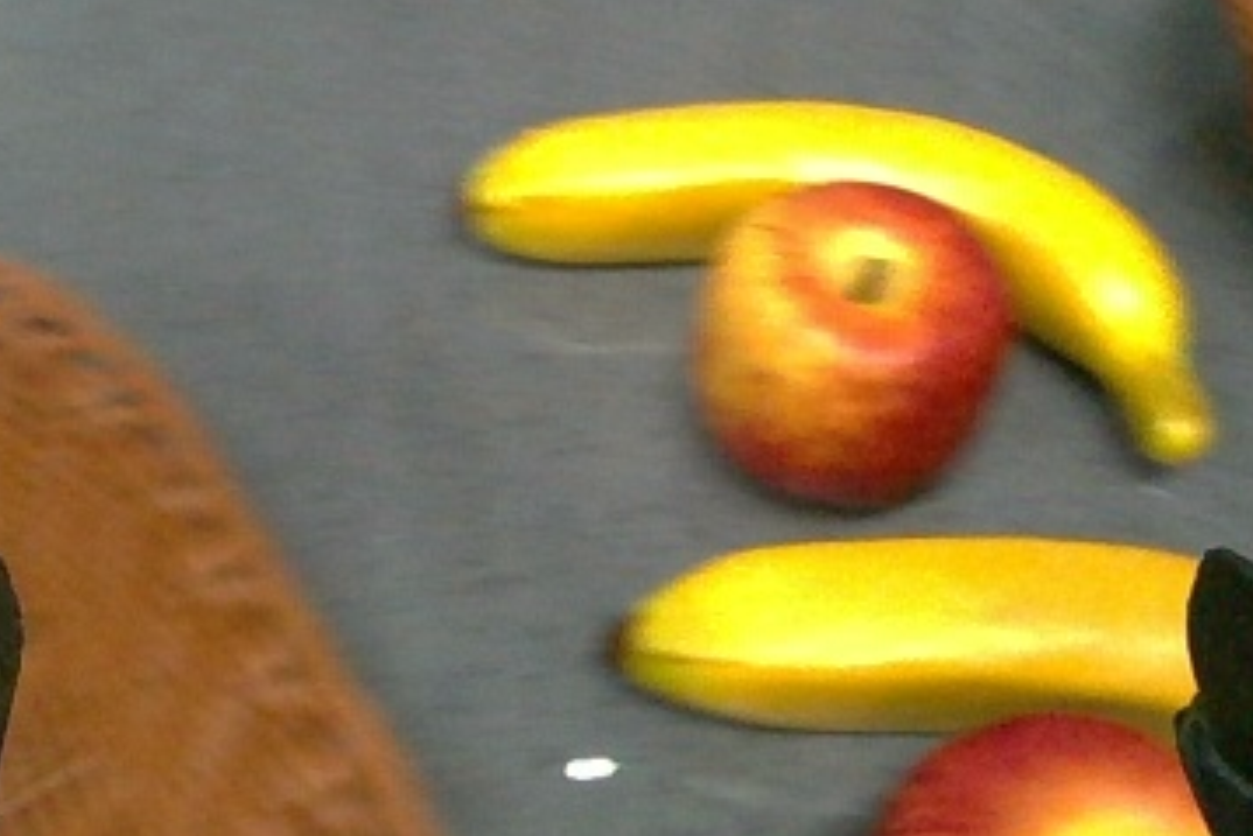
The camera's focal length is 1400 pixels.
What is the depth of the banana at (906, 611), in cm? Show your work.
Physical size ≈ 3.6 cm
Edge pixels: (906, 540), (906, 729)
Size in the image = 729 − 540 = 189 px
Distance = focal length × physical size ÷ size in the image = 1400 × 3.6 ÷ 189 = 26.7 cm
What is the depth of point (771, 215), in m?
0.311
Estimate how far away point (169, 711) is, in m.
0.253
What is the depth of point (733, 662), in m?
0.270
